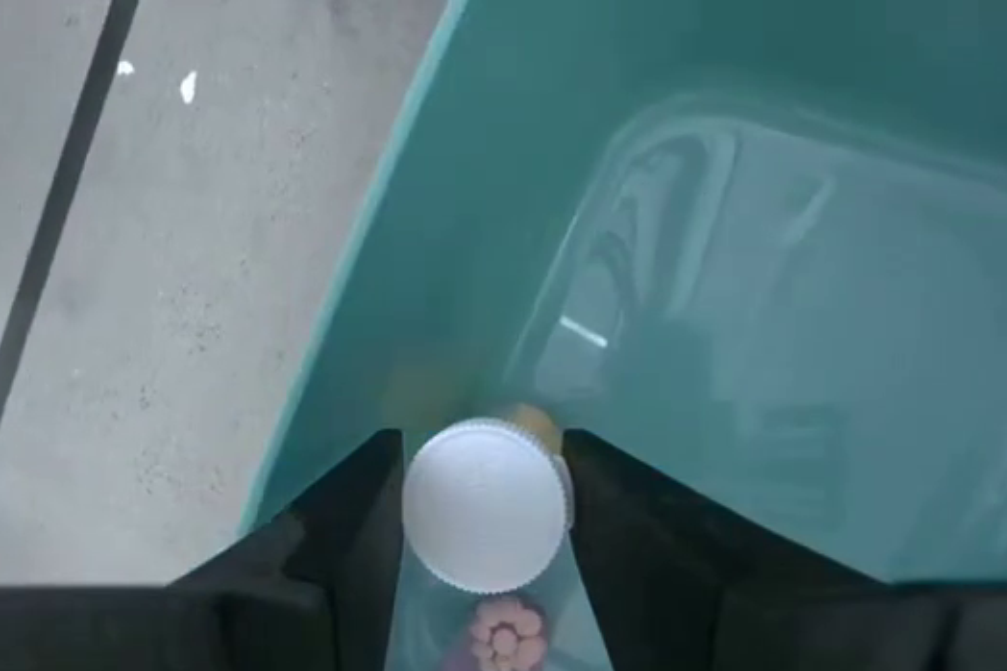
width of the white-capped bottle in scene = 26 mm
